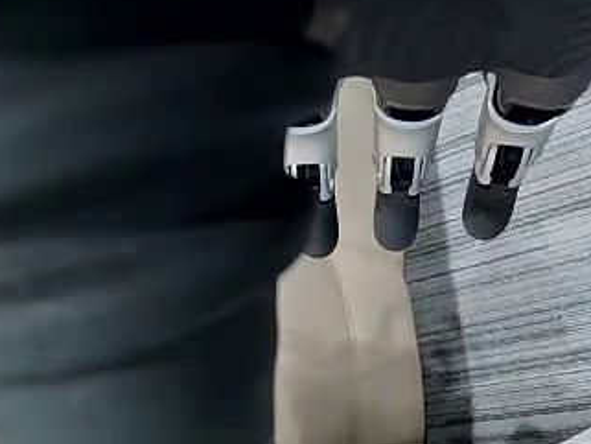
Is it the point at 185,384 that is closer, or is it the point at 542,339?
the point at 185,384

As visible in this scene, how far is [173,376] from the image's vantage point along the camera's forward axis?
59 millimetres

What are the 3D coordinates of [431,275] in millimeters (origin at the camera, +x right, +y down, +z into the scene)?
(163, 63, 645)

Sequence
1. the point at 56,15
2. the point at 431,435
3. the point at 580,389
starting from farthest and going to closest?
the point at 431,435 → the point at 580,389 → the point at 56,15

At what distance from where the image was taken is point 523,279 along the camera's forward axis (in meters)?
0.574

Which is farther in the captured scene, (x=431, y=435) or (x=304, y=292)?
(x=431, y=435)

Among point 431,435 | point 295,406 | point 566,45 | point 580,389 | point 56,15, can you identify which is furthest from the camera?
point 431,435

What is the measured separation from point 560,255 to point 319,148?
1.617ft

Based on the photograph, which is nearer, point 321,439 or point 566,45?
point 566,45

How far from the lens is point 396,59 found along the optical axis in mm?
91

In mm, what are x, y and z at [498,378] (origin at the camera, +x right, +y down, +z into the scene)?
(220, 169, 567)

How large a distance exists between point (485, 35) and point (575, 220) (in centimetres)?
53.7

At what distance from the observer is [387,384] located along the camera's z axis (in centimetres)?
53.1

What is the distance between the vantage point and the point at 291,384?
16.40 inches

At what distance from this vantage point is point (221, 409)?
0.064m

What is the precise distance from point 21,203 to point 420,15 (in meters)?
0.057

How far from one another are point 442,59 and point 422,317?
0.579 m

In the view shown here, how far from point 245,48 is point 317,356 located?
416 mm

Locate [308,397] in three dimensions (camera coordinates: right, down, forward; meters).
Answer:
(0.011, 0.138, 0.426)

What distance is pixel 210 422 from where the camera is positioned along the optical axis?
6.3cm

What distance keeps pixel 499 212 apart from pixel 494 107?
4.7 cm

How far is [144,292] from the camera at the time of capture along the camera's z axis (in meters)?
0.055

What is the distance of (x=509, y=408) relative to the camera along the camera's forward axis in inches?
21.76
